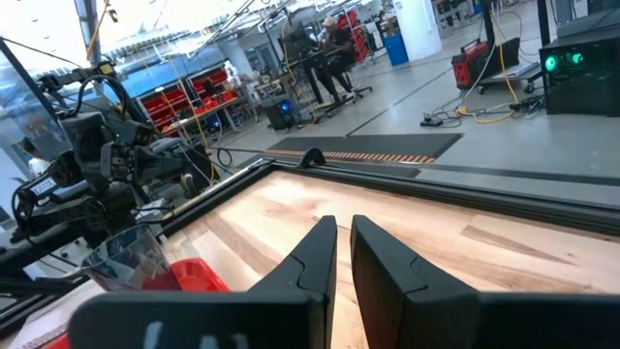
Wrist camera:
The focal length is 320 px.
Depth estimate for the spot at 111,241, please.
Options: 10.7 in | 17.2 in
17.2 in
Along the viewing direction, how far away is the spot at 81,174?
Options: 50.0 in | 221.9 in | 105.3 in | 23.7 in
23.7 in
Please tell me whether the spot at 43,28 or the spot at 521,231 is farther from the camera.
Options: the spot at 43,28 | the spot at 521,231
the spot at 43,28
